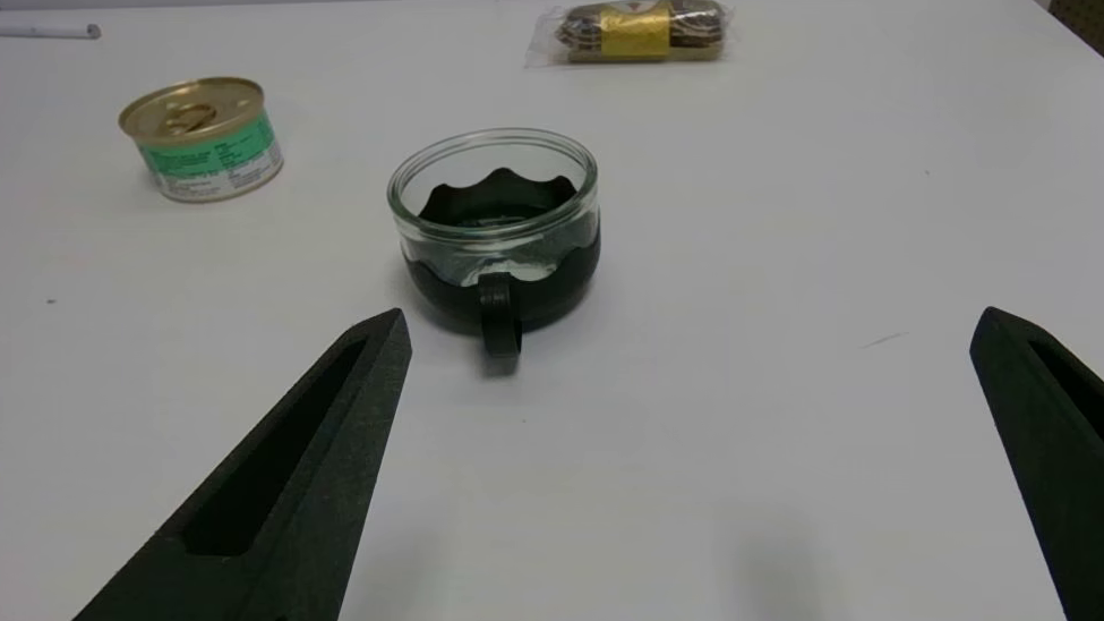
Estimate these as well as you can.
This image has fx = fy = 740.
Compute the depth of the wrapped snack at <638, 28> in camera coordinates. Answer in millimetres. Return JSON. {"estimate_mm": 510}
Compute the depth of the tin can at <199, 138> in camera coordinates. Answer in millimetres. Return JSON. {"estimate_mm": 373}
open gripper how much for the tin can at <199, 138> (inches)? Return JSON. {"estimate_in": 2.5}
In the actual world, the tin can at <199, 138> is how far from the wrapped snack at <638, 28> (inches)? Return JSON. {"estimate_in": 11.4}
